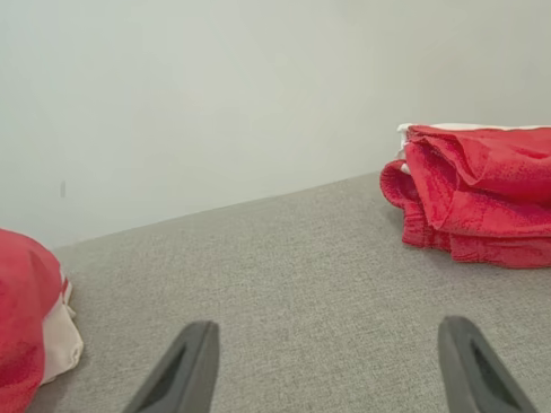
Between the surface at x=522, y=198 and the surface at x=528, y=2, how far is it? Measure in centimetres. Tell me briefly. distance from the surface at x=528, y=2 to the surface at x=522, y=198 is roughly 39.5 centimetres
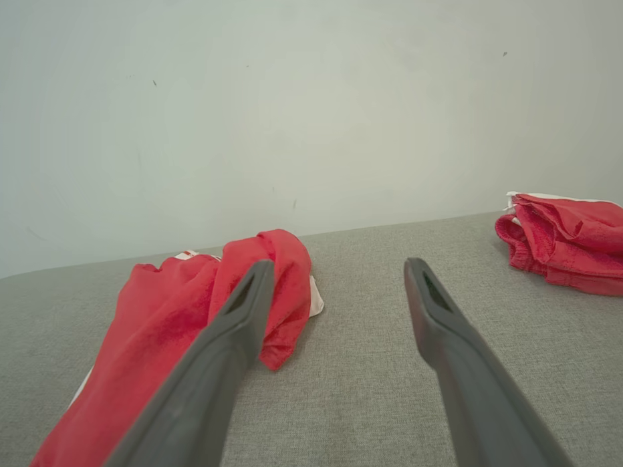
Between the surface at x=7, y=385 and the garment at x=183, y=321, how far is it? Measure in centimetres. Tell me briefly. distance from the garment at x=183, y=321 to the surface at x=7, y=385 is roughly 21.7 centimetres
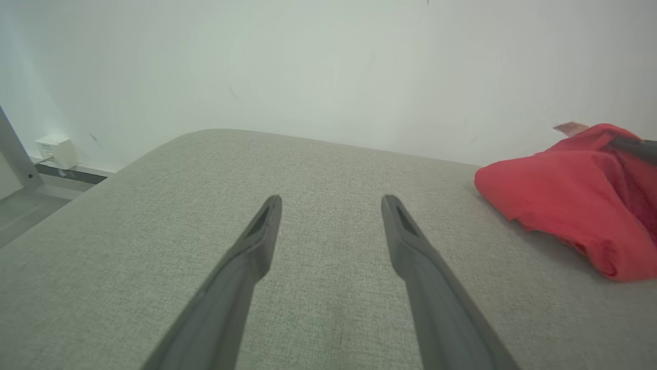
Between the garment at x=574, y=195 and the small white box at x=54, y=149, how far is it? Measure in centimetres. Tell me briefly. distance from the small white box at x=54, y=149 to the garment at x=574, y=195 is roughly 115.8 centimetres
